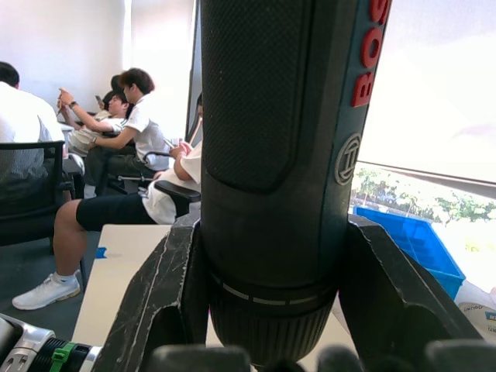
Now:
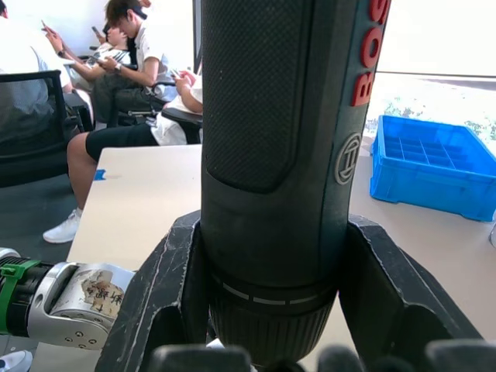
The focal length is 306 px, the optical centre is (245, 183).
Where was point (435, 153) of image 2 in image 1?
[402, 245]
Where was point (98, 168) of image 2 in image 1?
[99, 246]
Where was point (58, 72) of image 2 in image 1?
[62, 142]
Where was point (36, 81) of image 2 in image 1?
[37, 149]
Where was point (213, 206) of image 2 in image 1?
on the gripper
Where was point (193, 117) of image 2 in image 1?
[185, 191]
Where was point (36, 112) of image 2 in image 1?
[30, 176]
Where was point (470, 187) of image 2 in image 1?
hidden
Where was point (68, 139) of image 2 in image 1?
[59, 205]
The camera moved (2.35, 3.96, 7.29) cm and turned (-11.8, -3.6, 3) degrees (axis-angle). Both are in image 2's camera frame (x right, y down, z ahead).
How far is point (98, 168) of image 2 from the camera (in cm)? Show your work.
Match in image 1: (99, 246)
Lens distortion: small
Corrected for the turn = (99, 246) rotated by (11.8, 3.6, -3) degrees = (127, 188)
Parallax in x = 127 − 98 = 29 px
Pixels from centre = 127 − 245 = -118 px
Depth = (focal length × move right − pixels from centre × move ahead) / parallax = (306 × 2.35 − (-118) × 7.29) / 29 = (719.1 − (-860.22)) / 29 = 1579.32 / 29 = 54.5 cm
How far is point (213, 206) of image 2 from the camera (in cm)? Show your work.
Match in image 1: it moves with the camera, so can't triangulate
Estimated depth ≈ 6.9 cm
